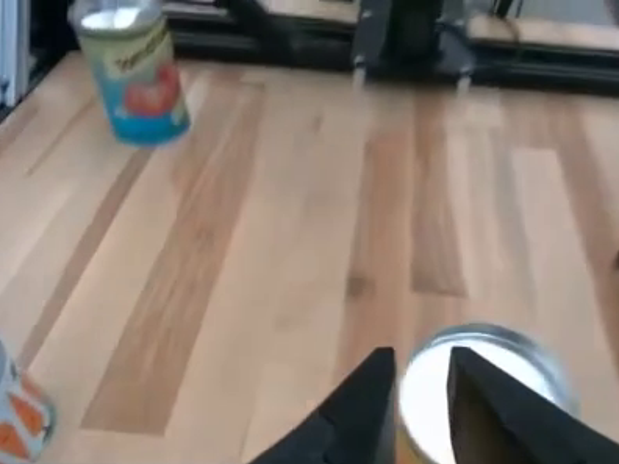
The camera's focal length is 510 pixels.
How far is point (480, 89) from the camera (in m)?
0.529
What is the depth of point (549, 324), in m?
0.335
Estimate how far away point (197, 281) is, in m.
0.341
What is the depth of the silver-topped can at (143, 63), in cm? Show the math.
Actual size ≈ 6.1 cm
Edges: (96, 78), (172, 55)
Apparent size = √((172 − 96)² + (78 − 55)²) = 79 px
Depth = focal length × actual size ÷ apparent size = 510 × 6.1 ÷ 79 = 39.4 cm
